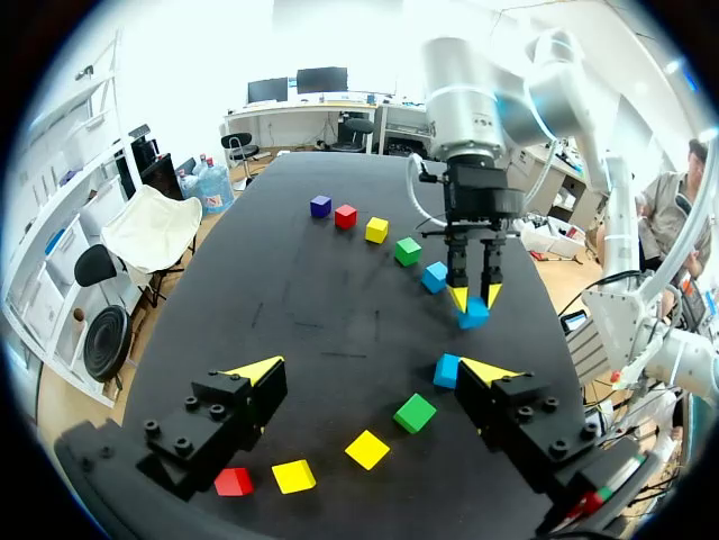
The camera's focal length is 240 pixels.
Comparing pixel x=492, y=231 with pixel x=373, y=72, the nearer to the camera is pixel x=492, y=231.
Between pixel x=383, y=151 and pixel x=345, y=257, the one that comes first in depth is pixel x=345, y=257.
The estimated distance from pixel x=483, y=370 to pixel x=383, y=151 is 2708 mm.
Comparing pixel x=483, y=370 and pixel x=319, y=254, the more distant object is pixel x=319, y=254.
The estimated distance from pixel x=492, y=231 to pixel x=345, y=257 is 230 mm.
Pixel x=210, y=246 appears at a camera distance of 379 mm.
